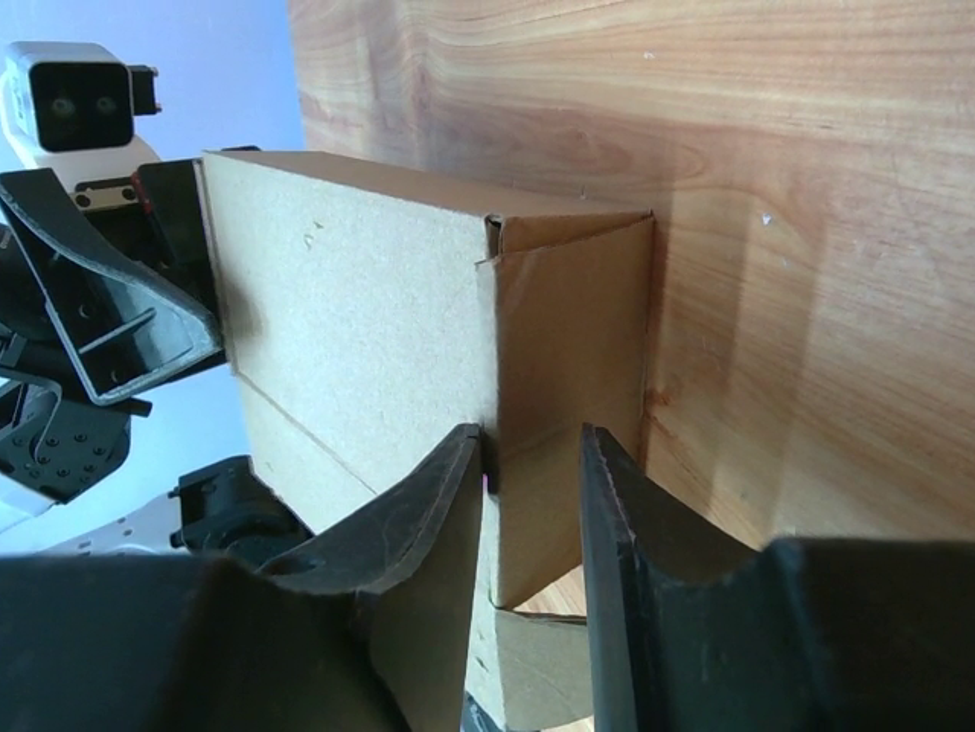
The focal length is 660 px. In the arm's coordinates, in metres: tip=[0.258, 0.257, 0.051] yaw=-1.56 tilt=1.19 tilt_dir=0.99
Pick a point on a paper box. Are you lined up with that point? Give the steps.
Paper box: at (431, 296)
Where the gripper would land if it went straight down: (535, 434)
Error right in the image ≈ -0.015 m
Error up in the image ≈ 0.032 m
Image right, in the arm's axes = (cos(yaw), sin(yaw)) = (cos(-1.56), sin(-1.56)) = (0.011, -1.000)
Image up, in the arm's axes = (-sin(yaw), cos(yaw)) = (1.000, 0.011)
Move = error right × image right + error up × image up = -0.015 × (0.011, -1.000) + 0.032 × (1.000, 0.011) = (0.032, 0.015) m
Target = tip + move = (0.258, 0.257) + (0.032, 0.015) = (0.290, 0.272) m
Distance to move = √(0.032² + 0.015²) = 0.035 m
Lined up (within 0.02 m)? 0.035 ≥ 0.02, so no
